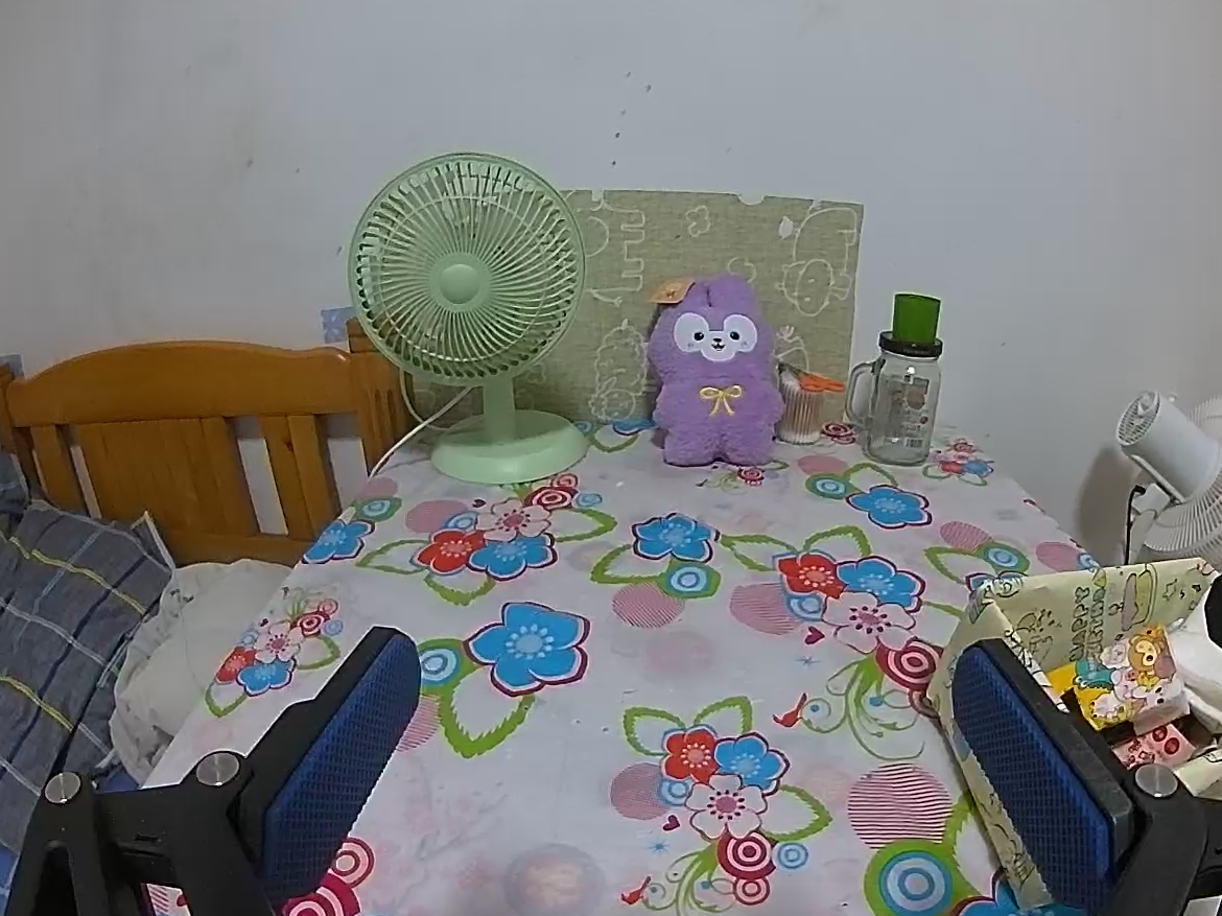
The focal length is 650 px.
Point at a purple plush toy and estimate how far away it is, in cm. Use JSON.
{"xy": [715, 390], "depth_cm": 66.9}
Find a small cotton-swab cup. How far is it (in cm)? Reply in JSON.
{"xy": [802, 410], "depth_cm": 73.3}
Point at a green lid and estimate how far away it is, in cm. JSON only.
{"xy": [916, 321], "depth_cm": 64.7}
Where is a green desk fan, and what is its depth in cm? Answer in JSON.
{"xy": [473, 316], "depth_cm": 52.6}
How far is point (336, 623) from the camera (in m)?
0.406
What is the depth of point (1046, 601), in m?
0.314
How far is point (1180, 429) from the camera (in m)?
0.674
